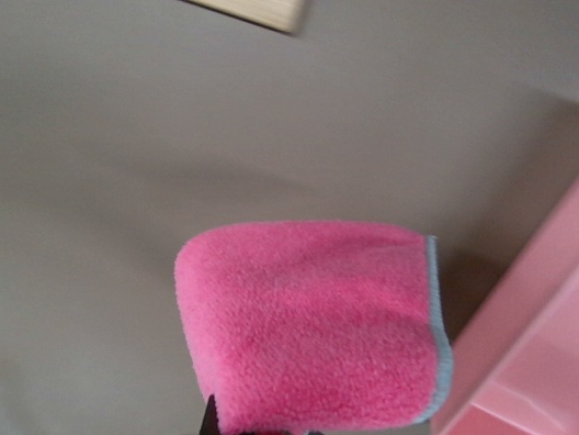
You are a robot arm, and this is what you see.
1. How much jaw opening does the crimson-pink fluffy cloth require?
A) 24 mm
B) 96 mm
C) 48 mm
B
